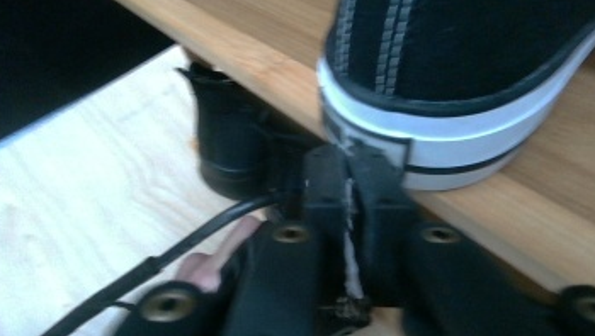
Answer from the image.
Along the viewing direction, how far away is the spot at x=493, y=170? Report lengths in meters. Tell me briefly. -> The spot at x=493, y=170 sits 0.11 m from the camera.
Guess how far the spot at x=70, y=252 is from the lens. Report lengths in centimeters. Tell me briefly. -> In camera coordinates, the spot at x=70, y=252 has a depth of 35 cm.
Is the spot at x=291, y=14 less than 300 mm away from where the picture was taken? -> Yes.
